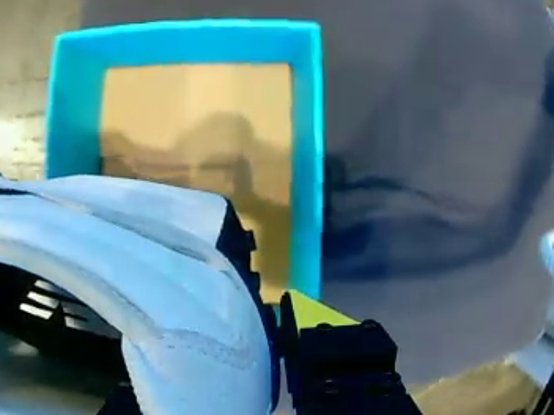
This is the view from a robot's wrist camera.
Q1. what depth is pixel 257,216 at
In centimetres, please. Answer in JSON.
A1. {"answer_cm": 47.1}

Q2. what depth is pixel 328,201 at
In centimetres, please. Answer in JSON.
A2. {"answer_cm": 48.6}

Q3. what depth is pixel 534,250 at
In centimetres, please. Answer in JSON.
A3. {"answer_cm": 56.1}

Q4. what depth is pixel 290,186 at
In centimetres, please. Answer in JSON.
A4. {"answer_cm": 46.9}

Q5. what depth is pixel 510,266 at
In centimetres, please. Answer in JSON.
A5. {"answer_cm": 55.5}

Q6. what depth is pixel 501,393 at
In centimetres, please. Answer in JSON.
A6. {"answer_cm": 164.4}

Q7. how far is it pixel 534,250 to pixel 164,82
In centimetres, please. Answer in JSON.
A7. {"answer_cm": 78.3}

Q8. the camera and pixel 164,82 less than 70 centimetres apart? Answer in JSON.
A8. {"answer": true}

